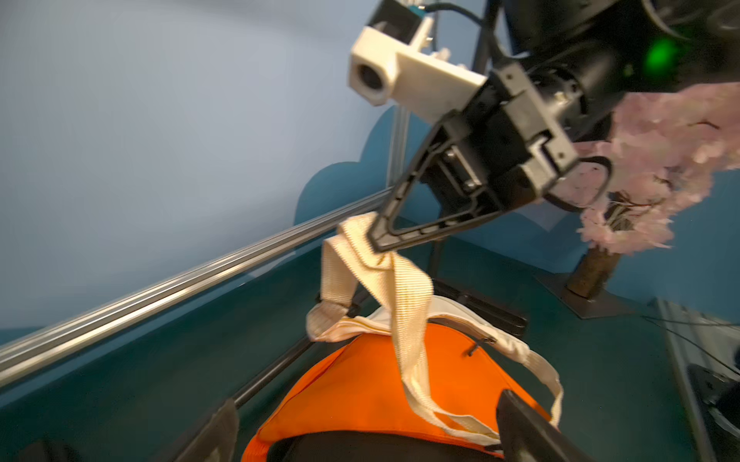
Does the surface at [582, 436] or the surface at [584, 64] sit farther from the camera?
surface at [582, 436]
how far between the surface at [584, 64] and the surface at [185, 119]
(Unit: cm) Number only.
45.3
whether the surface at [103, 228] is farther from the viewer than the surface at [597, 270]
No
Of the surface at [150, 104] and the surface at [166, 250], which sits deeper in the scene?
surface at [166, 250]
Estimate how far from the lens the surface at [185, 119] is. (Unit: cm) Number only.
37.5
